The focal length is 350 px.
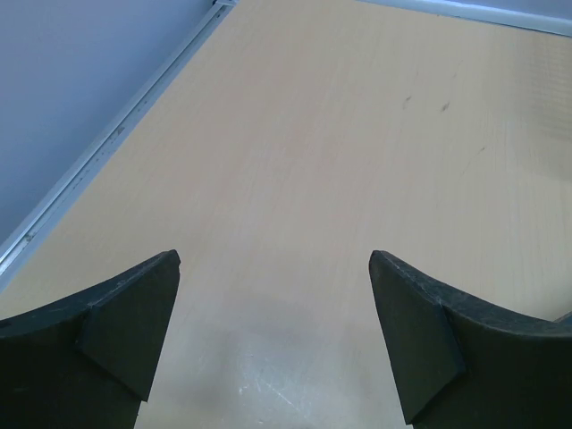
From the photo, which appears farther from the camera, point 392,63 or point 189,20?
point 189,20

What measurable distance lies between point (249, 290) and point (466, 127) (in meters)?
0.226

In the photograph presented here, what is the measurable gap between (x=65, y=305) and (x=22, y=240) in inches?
8.48

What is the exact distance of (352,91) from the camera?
0.320 metres

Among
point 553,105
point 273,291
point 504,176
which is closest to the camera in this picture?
point 273,291

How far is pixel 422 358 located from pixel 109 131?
1.062 feet

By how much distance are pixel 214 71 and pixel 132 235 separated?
0.620 ft

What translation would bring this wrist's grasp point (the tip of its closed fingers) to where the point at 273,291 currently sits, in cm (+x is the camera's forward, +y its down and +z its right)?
(6.7, 2.9, -0.3)

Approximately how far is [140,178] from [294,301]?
152mm

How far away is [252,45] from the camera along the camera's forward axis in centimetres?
36.4

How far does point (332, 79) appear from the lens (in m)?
0.330

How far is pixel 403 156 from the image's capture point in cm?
27.6

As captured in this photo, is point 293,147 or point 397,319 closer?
point 397,319

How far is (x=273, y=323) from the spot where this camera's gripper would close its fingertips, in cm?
7.3

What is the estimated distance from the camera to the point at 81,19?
28.6 cm

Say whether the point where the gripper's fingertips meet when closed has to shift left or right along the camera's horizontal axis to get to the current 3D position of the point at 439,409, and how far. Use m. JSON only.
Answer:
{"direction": "right", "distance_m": 0.043}

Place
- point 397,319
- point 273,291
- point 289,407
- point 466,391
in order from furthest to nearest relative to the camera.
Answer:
point 273,291 > point 289,407 > point 397,319 > point 466,391

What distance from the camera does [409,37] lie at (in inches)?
14.48

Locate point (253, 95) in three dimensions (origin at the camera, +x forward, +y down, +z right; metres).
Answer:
(0.318, -0.113, -0.032)

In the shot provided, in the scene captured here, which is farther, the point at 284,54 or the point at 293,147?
the point at 284,54

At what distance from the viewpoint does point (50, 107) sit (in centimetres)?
28.1

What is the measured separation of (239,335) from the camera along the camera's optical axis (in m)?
0.203

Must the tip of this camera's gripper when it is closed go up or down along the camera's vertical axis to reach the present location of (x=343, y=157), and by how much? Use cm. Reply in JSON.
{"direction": "up", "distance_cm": 6.5}

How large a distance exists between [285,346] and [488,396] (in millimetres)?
146

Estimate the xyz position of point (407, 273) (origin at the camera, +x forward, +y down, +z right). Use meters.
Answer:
(0.112, 0.017, 0.038)

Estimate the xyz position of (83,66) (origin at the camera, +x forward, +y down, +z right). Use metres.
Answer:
(0.299, -0.132, -0.177)

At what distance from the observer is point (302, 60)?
1.139 feet
